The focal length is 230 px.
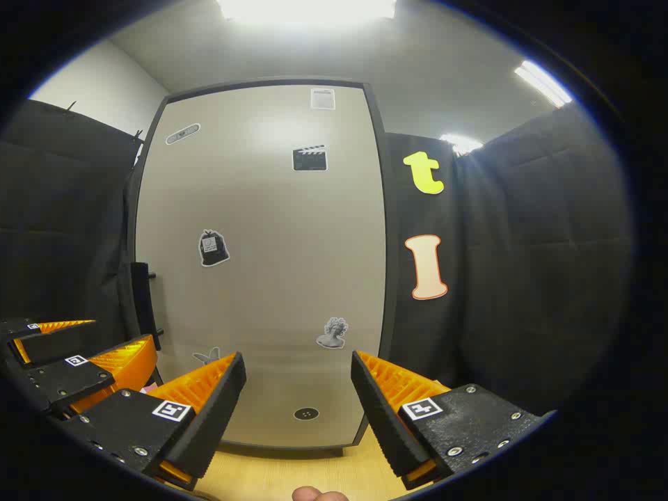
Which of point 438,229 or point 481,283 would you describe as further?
point 438,229

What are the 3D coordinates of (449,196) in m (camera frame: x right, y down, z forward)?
(0.527, -0.271, 0.881)

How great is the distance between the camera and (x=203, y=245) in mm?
254

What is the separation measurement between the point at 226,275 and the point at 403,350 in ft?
2.719

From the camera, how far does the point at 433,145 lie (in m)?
0.949

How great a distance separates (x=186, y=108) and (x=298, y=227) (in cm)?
32.5

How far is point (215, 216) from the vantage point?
256 mm

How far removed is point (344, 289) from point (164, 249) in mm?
257

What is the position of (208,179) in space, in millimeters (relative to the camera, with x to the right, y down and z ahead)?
(-168, -114, 255)

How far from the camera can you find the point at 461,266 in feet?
2.590

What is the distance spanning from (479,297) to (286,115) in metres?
0.842

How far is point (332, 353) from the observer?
0.896 ft

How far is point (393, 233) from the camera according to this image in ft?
0.920

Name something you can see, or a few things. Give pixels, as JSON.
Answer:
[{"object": "light wooden tabletop", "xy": [282, 472]}]

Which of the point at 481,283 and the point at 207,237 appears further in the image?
the point at 481,283

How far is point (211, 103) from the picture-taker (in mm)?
254

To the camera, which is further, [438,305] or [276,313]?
[438,305]

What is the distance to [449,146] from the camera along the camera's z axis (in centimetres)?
91.8
